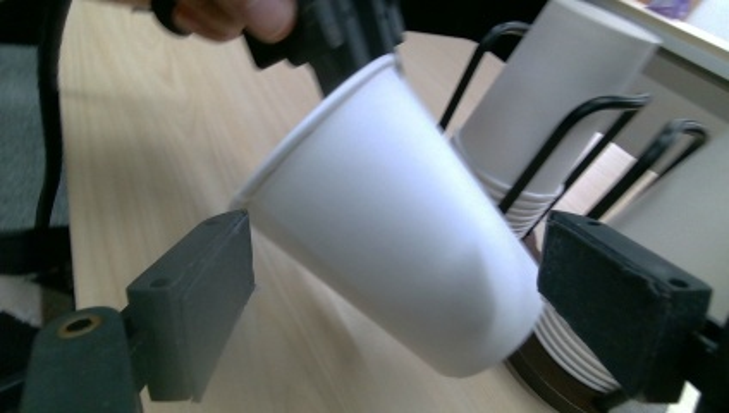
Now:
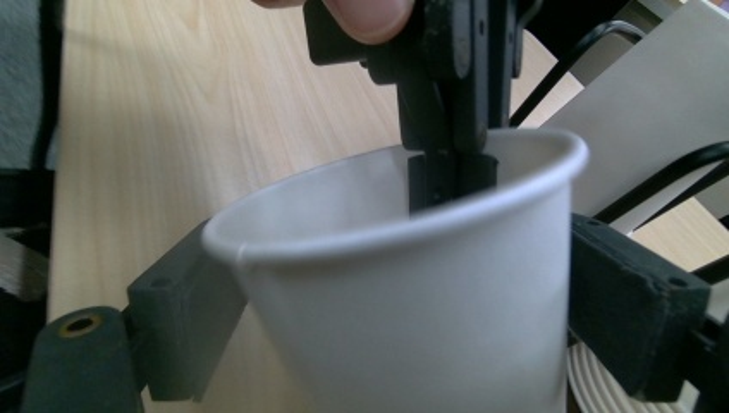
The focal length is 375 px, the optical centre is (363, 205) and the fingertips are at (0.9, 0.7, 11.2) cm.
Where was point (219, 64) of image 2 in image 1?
[194, 107]
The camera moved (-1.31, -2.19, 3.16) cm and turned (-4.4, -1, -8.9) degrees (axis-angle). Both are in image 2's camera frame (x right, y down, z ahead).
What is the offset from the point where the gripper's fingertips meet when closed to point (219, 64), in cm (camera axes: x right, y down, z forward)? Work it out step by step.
Same point in image 1: (194, 107)
Lens distortion: small
Without the rotation = (194, 107) rotated by (4.4, 1, 8.9) degrees = (217, 51)
Disparity in y = 51 − 64 = -13 px
Pixels from centre = 51 − 205 = -154 px
Depth = (focal length × move down − pixels from centre × move ahead) / disparity = (375 × (-2.19) − (-154) × 3.16) / (-13) = (-821.25 − (-486.64)) / (-13) = -334.61 / (-13) = 25.7 cm
Right of the camera ≈ -10.0 cm
Down from the camera ≈ -9.8 cm
Offset = (right, down, depth) − fingertips = (-10.0, -9.8, 25.7) − (0.9, 0.7, 11.2) = (-10.9, -10.5, 14.5) cm
Between the fingers? no
